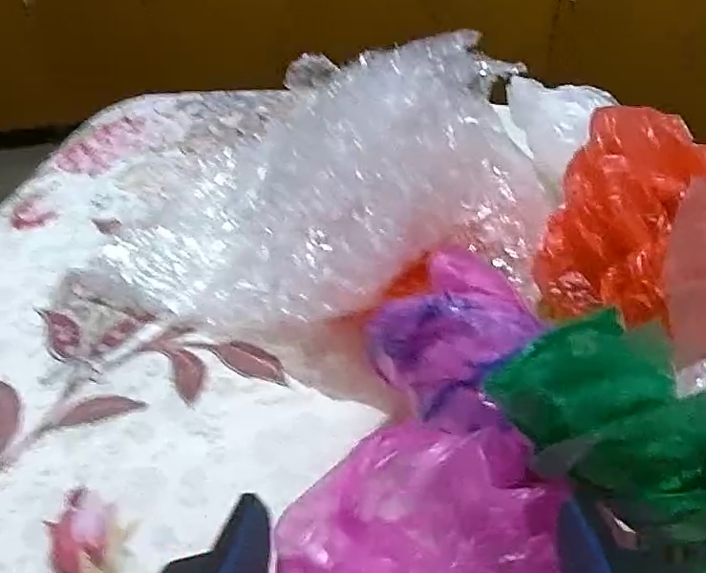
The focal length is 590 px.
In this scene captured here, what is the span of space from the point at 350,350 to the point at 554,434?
0.124 metres

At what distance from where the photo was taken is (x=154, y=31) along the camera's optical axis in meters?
1.518

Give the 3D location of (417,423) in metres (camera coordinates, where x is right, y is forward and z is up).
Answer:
(0.013, 0.119, -0.028)

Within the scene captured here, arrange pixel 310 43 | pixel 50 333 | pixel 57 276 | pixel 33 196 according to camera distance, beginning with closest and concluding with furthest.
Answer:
pixel 50 333
pixel 57 276
pixel 33 196
pixel 310 43

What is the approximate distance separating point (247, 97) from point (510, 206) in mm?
301

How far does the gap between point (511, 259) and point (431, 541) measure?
0.443 feet

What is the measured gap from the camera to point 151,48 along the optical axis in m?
1.546

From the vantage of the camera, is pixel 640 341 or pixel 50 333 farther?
pixel 50 333

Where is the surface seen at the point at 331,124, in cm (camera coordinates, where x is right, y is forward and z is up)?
(-1.0, 23.8, 6.7)

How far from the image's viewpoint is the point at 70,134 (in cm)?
171.4

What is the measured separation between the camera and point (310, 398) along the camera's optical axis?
206 mm

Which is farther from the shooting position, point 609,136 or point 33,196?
point 33,196

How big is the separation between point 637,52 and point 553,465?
175.7 cm

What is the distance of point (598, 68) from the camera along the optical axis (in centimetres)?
154.5

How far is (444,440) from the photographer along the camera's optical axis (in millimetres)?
111

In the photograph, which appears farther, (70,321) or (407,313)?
(70,321)

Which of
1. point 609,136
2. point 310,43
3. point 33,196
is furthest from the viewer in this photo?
point 310,43

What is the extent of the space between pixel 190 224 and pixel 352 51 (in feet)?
4.654

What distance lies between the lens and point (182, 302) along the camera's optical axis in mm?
247

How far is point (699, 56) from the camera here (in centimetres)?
147.4

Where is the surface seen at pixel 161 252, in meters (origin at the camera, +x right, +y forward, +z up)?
(-0.094, 0.278, 0.018)

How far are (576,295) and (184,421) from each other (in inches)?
5.47

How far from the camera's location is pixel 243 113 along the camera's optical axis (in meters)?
0.431
